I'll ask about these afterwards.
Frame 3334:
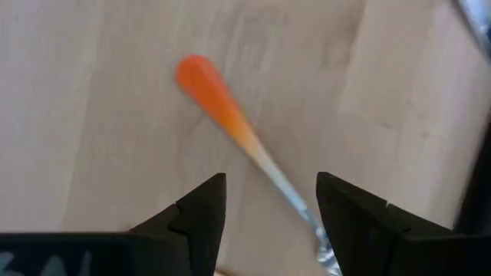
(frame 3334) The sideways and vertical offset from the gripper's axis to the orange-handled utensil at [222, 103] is 1.0 in to the left and 1.0 in up.
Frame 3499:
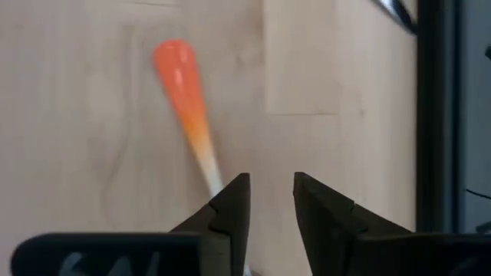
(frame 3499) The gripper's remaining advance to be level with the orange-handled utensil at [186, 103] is 1.5 in.
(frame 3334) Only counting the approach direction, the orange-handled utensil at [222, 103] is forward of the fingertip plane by 1.8 in.
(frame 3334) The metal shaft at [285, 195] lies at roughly 6.2 in from the camera.
